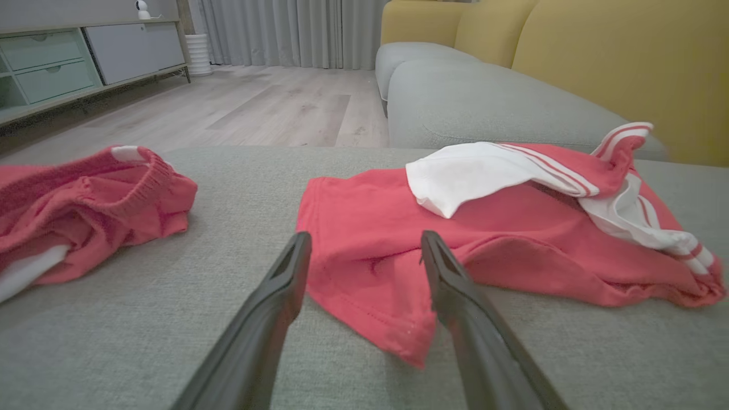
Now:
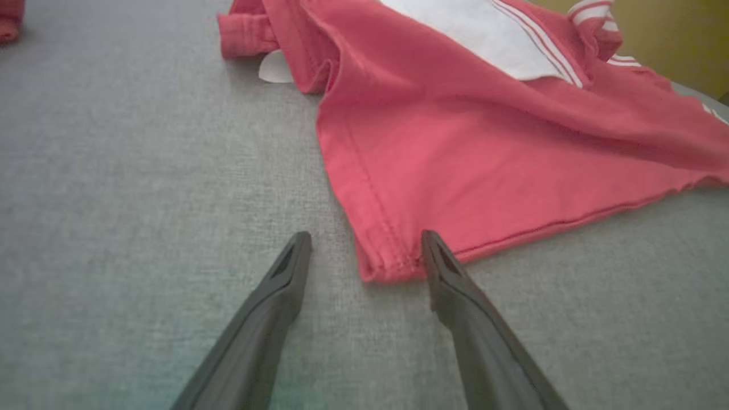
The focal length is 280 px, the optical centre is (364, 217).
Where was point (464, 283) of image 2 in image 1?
on the gripper
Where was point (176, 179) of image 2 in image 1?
[333, 397]
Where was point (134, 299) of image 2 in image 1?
out of view
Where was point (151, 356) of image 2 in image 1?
out of view
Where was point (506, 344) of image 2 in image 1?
on the gripper
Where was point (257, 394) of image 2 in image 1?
on the gripper
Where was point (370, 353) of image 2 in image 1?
out of view
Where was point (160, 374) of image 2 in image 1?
out of view
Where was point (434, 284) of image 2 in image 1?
on the gripper
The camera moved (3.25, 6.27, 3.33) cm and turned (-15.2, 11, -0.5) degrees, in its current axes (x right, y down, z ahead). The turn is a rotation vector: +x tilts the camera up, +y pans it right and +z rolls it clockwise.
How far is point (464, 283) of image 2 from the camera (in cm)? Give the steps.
Same point in image 1: it moves with the camera, so can't triangulate
Depth ~ 8.2 cm
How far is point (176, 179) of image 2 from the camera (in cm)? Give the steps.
Same point in image 1: (333, 397)
Lens distortion: small
Corrected for the turn = (333, 397) rotated by (15.2, -11, 0.5) degrees = (283, 309)
Disparity in y = 309 - 179 = 130 px
Pixels from centre = 309 - 217 = 92 px
Depth = (focal length * move down - pixels from centre * move ahead) / disparity = (280 * 6.27 - 92 * 3.33) / 130 = (1755.6 - 306.36) / 130 = 1449.24 / 130 = 11.1 cm
